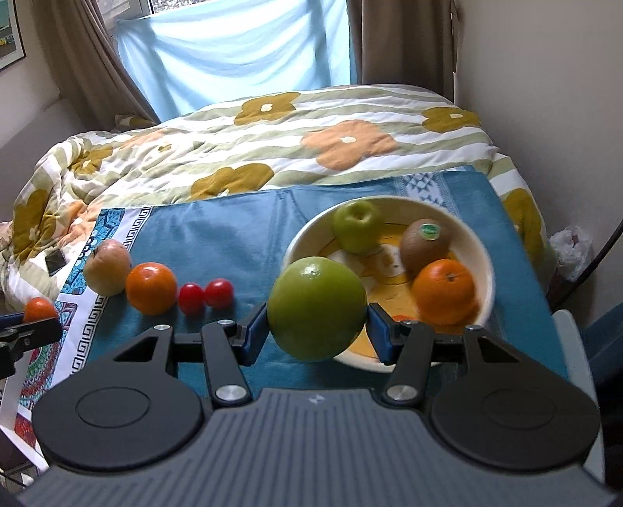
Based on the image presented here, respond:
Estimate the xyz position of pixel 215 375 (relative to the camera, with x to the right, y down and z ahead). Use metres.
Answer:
(-0.026, 0.034, 0.066)

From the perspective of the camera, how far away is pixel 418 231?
0.909ft

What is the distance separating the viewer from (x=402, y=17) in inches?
40.54

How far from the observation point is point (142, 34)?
3.657 feet

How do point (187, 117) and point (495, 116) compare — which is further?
point (187, 117)

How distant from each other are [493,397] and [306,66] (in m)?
1.671

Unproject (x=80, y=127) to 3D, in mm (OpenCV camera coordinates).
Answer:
(-1437, -694, 1235)

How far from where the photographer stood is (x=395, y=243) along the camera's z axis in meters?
0.317

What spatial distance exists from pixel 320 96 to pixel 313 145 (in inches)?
15.61

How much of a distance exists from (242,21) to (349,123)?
933 mm

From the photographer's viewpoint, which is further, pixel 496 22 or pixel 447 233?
pixel 496 22

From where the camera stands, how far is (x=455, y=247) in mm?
290

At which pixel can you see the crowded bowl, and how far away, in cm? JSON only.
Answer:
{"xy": [483, 254], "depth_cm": 25.4}

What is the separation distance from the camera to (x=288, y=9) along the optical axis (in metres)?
1.146

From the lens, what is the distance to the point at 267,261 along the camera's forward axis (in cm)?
33.1

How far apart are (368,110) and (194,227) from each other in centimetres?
84.4

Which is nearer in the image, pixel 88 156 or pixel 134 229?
pixel 134 229

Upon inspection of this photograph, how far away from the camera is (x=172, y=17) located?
1082 millimetres
